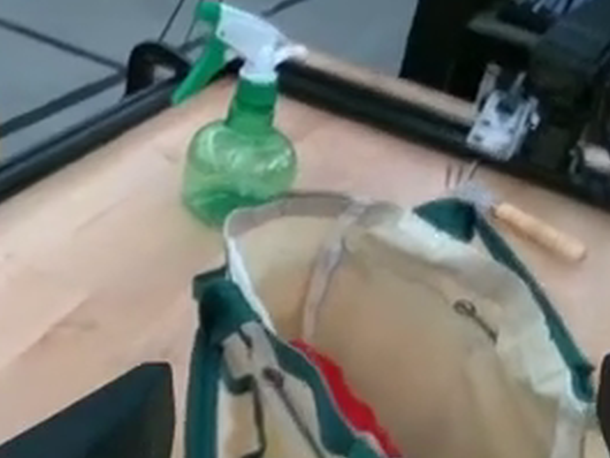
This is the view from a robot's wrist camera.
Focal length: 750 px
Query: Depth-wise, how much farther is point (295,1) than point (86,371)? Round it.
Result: 3.49 m.
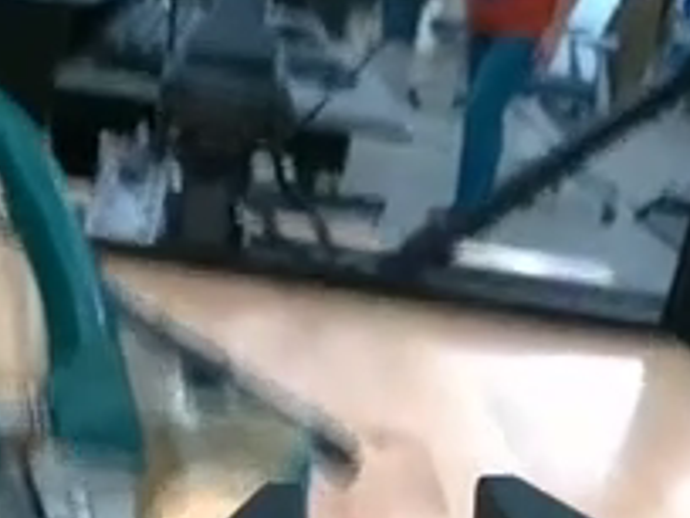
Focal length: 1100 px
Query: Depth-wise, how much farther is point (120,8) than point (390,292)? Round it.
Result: 0.37 m.
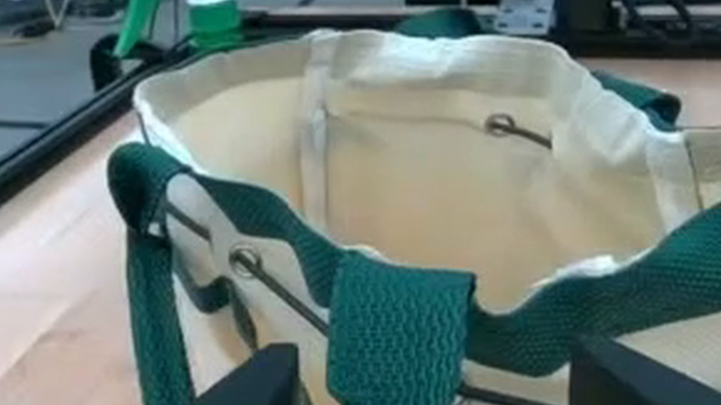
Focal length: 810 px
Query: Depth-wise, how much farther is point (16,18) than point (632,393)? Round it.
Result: 4.31 m.
